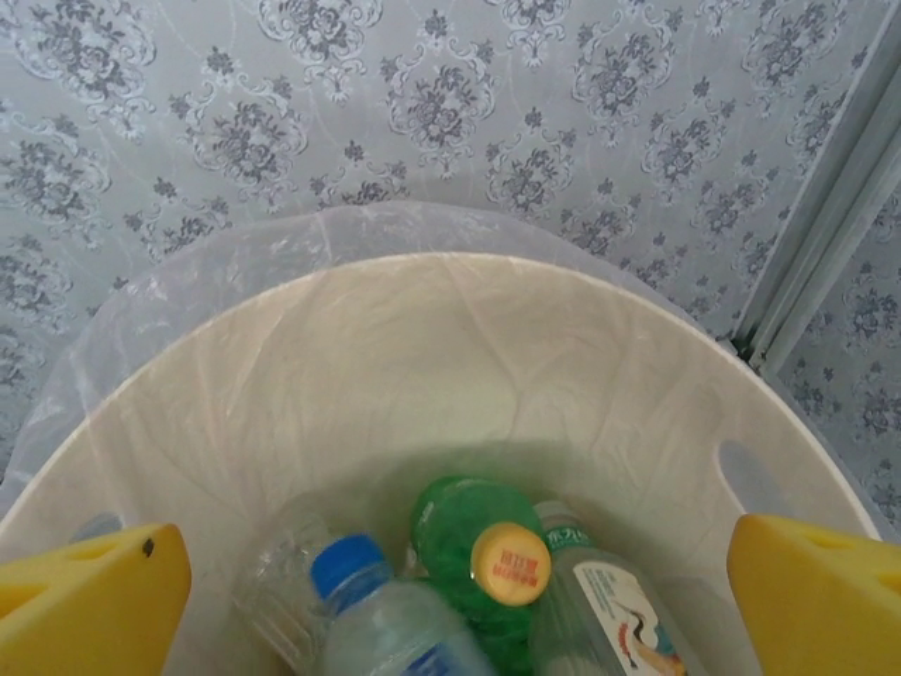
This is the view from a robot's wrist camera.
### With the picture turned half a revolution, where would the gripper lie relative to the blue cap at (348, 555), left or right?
left

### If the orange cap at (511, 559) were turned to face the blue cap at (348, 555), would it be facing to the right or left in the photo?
left

